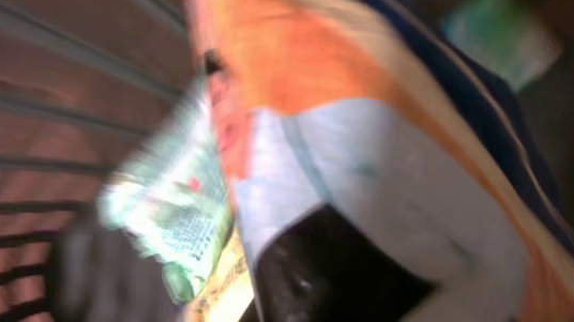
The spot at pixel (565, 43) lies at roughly 17.1 centimeters from the camera.
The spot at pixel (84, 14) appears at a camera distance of 13.6 centimeters.
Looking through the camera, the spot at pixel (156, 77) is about 19.2 centimeters away.
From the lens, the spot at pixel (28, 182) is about 19.4 centimeters away.
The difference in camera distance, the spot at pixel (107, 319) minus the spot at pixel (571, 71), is 8.3 centimeters.
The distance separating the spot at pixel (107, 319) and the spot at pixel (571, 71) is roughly 33.5 centimeters.
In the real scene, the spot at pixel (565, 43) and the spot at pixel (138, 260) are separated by 29.4 centimeters, point to point.
